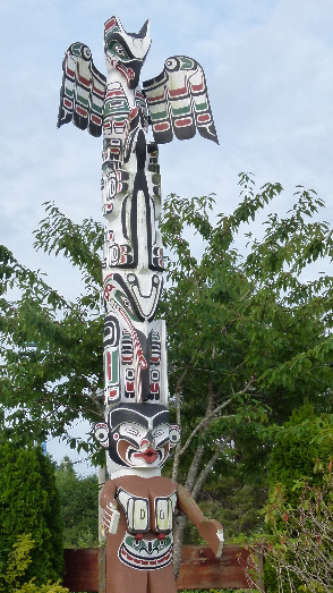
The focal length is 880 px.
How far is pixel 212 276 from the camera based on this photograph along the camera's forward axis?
40.7 feet

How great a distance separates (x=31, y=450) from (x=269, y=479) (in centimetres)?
298

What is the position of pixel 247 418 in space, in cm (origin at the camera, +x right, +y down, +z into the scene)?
(104, 157, 1123)

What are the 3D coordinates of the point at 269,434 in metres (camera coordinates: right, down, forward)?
(1.24, 1.67, 10.59)

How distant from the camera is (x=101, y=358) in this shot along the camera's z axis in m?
12.2

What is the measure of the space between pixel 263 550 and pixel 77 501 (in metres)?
23.3

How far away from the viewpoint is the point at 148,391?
972 cm

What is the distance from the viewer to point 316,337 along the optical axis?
12.2 metres

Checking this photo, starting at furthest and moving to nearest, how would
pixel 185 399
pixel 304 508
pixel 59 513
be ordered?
pixel 185 399 → pixel 59 513 → pixel 304 508

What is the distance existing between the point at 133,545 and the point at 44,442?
3.95 meters

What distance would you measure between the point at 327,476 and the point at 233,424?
2214 mm

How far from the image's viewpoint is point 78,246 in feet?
42.0

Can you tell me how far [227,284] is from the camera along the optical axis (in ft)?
38.8

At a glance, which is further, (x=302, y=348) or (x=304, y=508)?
(x=302, y=348)

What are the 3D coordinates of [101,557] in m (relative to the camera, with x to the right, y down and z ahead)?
(-0.82, 3.29, 10.98)

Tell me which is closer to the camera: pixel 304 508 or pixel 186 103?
pixel 304 508

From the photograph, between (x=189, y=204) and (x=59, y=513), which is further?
(x=189, y=204)

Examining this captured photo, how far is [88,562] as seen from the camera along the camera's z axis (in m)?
11.3

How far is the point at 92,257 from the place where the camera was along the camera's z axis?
1293 centimetres

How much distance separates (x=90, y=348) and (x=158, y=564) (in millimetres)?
3843

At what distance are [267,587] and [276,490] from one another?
1.28 metres

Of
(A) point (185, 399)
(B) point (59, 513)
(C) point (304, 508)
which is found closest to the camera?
(C) point (304, 508)

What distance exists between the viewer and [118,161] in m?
10.9
